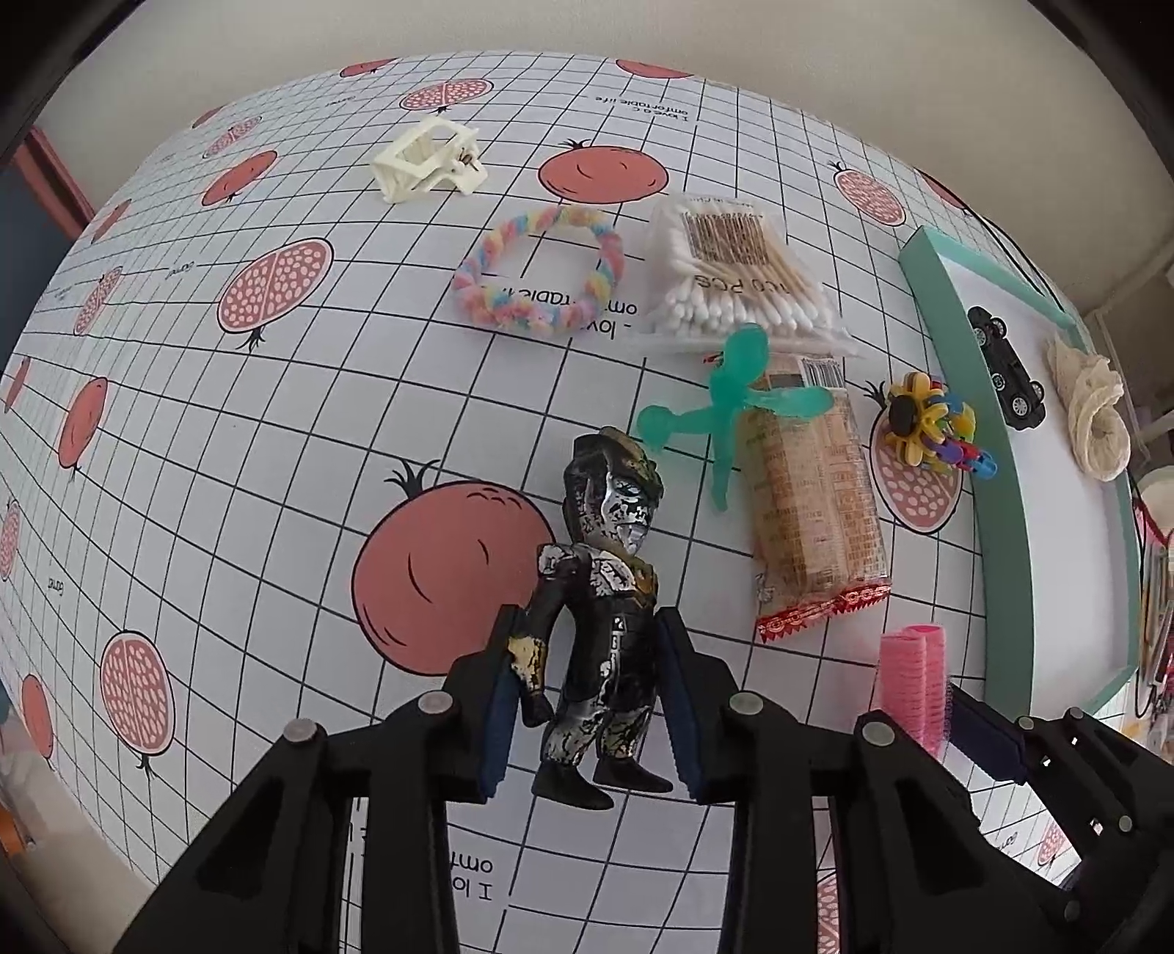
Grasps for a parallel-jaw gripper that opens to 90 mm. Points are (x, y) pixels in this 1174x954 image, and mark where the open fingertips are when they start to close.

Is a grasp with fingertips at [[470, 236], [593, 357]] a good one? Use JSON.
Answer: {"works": true}

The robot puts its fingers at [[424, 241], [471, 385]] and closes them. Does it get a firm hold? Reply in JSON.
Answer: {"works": false, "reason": "slips"}

